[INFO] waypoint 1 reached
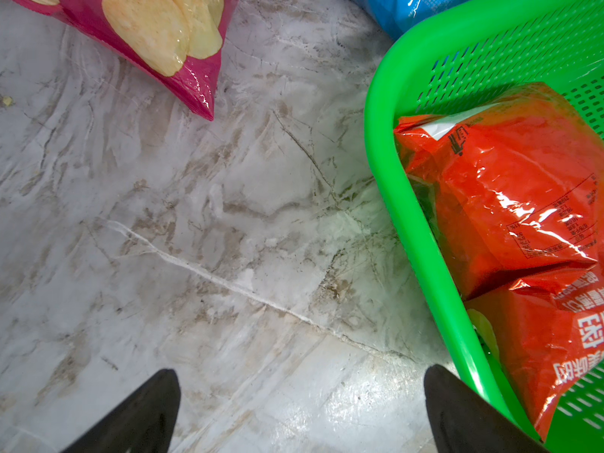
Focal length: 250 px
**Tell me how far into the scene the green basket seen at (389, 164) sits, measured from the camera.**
14.1 cm

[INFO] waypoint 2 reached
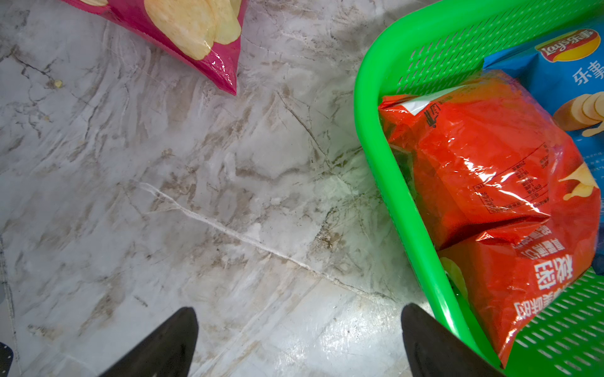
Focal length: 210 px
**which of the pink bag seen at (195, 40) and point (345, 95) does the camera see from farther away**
point (345, 95)

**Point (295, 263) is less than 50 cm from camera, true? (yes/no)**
yes

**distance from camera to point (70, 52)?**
24.5 cm

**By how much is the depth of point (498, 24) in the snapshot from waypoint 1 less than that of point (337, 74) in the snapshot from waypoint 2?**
9.0 cm

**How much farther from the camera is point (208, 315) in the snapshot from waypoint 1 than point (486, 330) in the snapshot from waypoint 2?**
7.3 cm

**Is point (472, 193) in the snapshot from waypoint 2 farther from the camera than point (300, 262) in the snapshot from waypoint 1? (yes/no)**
no

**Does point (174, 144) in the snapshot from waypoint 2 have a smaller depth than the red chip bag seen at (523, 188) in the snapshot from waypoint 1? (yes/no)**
no

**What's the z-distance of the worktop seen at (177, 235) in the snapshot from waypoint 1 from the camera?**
22.7 cm

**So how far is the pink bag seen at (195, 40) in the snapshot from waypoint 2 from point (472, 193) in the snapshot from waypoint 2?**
24.8 cm

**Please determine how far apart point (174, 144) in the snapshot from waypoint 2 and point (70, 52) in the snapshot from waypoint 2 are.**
16.3 cm

